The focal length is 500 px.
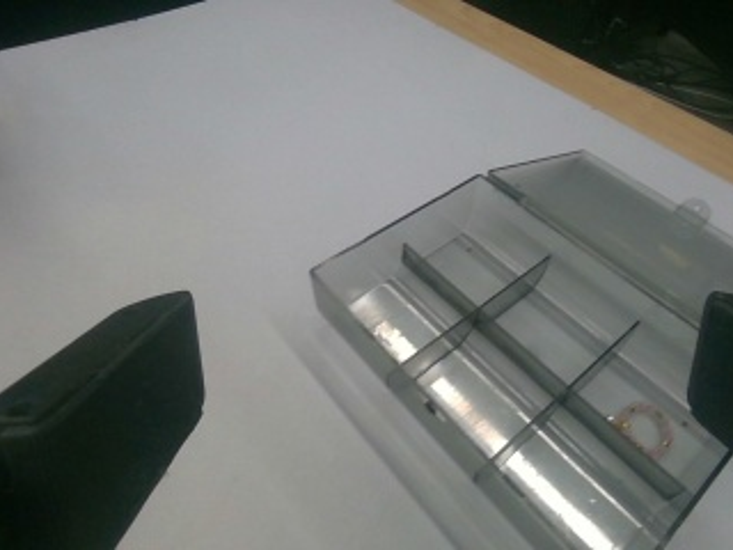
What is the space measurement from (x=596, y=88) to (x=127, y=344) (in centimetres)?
51.3

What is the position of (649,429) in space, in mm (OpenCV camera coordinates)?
(139, 76, 237)

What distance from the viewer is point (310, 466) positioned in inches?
9.13

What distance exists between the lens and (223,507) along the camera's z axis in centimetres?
22.1

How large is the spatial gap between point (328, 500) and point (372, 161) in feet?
0.797

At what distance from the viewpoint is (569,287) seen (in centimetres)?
27.9

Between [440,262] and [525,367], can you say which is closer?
[525,367]

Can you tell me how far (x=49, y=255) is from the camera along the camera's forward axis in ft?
1.047

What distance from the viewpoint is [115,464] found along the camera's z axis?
6.6 cm

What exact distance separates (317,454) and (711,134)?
17.06 inches

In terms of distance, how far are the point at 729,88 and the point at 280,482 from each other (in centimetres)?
207.7

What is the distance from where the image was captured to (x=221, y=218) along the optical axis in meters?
0.338

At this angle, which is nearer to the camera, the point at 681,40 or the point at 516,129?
the point at 516,129

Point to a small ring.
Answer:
[647, 427]

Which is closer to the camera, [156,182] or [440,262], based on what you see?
[440,262]

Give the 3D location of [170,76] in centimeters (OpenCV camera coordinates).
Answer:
(-17.8, -18.1, 46.1)

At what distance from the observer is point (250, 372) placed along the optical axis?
0.264 meters

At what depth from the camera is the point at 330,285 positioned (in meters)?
0.264
